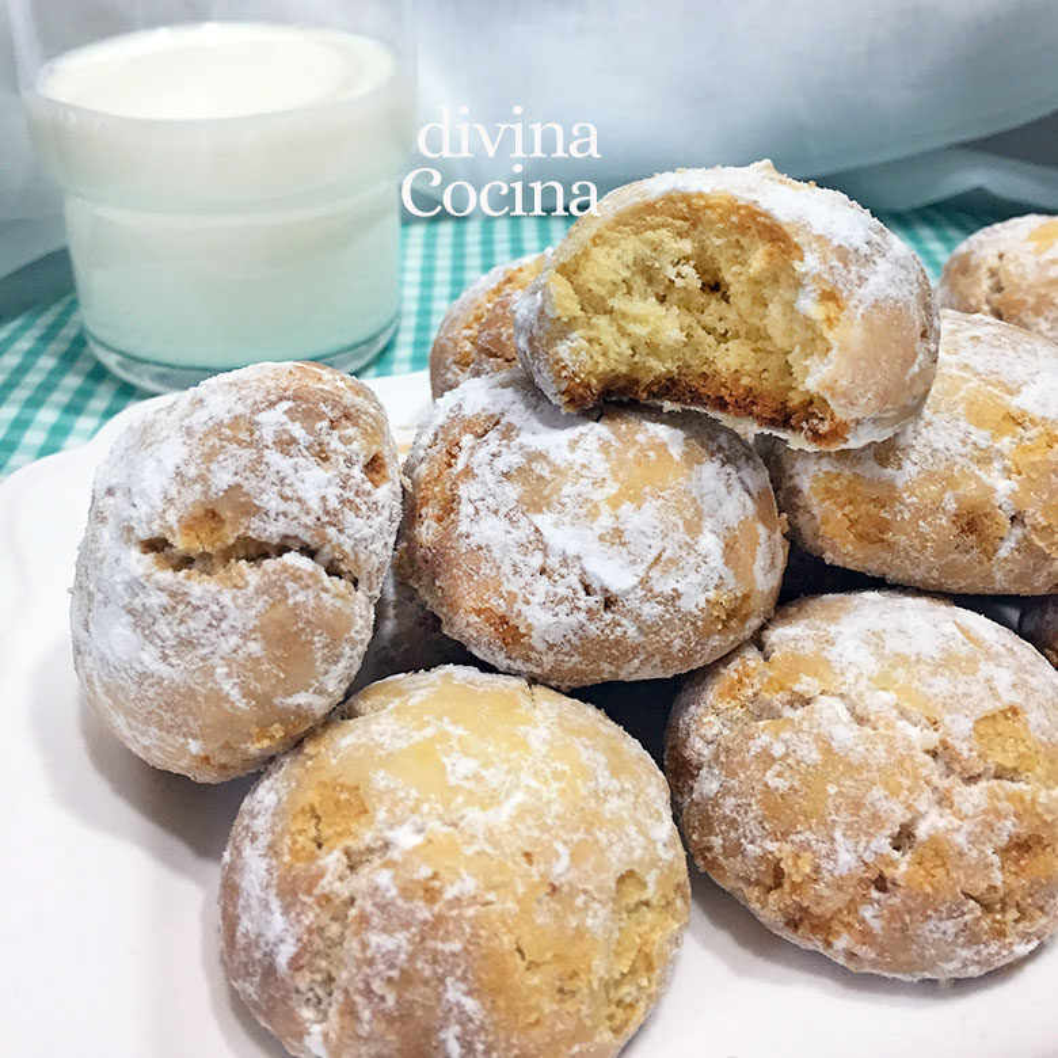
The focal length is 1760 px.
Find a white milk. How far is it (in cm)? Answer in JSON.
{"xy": [231, 189], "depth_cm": 33.4}
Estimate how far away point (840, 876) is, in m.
0.201
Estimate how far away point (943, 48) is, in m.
0.468
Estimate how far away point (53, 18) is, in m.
0.347
